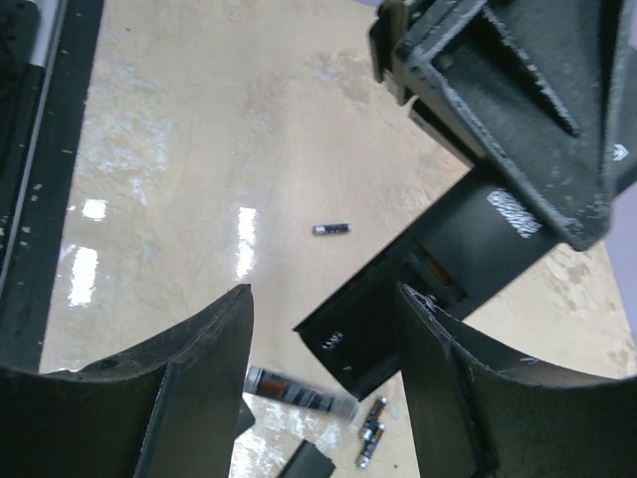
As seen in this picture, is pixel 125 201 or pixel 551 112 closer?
pixel 551 112

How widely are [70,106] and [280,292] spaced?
0.907 ft

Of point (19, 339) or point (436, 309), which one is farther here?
point (19, 339)

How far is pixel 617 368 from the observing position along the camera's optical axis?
514 mm

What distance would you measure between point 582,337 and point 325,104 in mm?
451

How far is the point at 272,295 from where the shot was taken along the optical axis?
384 mm

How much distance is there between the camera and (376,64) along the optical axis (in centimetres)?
13.8

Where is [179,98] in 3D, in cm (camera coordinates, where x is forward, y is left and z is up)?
(41.8, 15.8, 15.8)

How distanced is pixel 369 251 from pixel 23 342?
1.062 ft

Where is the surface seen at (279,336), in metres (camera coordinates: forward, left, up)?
(0.373, 0.045, -0.087)

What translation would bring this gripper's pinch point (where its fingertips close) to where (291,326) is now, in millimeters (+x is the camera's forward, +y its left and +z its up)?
(231, 33, -61)

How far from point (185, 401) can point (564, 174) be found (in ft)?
0.398

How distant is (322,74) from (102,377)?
0.502 metres

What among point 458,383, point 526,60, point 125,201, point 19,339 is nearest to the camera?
point 458,383

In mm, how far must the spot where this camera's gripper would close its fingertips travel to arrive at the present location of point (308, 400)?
249

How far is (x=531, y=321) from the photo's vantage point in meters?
0.489

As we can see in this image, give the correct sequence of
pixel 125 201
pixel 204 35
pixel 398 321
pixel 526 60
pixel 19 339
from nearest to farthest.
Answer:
pixel 526 60, pixel 398 321, pixel 19 339, pixel 125 201, pixel 204 35

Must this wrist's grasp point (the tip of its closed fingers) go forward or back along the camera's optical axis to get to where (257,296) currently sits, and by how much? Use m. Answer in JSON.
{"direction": "forward", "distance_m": 0.229}

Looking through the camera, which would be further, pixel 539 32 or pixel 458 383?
pixel 539 32

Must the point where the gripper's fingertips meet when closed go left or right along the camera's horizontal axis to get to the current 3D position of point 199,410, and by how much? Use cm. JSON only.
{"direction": "left", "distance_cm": 2.7}

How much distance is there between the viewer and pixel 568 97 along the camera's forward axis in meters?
0.115

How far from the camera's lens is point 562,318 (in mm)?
509

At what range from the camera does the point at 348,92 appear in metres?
0.505

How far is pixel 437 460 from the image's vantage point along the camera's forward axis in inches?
3.54

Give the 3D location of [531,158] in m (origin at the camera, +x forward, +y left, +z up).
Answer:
(0.119, -0.063, 0.026)

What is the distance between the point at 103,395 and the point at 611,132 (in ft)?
0.459

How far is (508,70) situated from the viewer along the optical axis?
0.378 feet
